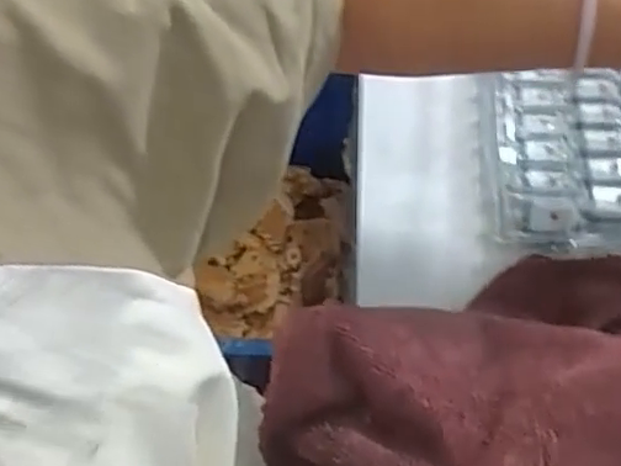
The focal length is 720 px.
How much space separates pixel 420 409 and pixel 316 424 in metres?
0.05

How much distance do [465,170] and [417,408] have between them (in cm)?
18.2

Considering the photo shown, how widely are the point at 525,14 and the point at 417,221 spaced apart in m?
0.14

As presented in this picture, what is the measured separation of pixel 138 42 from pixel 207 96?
3.1cm

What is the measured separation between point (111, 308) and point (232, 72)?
3.69 inches

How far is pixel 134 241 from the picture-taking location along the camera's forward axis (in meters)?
0.29

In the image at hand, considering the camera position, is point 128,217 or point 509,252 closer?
point 128,217

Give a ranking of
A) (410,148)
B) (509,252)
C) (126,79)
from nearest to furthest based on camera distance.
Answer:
(126,79)
(509,252)
(410,148)

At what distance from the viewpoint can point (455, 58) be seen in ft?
1.12

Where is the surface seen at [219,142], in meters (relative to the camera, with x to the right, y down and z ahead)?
(-0.032, -0.034, 0.284)

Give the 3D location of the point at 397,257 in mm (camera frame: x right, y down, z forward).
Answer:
(50, 14, 407)

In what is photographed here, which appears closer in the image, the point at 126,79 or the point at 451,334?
the point at 126,79

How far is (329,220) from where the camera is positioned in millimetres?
1059

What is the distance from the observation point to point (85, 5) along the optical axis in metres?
0.23

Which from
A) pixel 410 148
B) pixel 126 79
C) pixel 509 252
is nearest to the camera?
pixel 126 79

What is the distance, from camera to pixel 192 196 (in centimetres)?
29.7

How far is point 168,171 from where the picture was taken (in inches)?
11.24

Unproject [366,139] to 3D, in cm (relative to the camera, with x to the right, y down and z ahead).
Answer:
(3.9, -6.2, 47.9)

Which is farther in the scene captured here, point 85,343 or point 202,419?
point 202,419

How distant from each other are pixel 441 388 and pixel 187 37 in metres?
0.17

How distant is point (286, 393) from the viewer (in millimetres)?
319

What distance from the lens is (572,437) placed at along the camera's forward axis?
276 mm

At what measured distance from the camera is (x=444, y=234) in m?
0.40
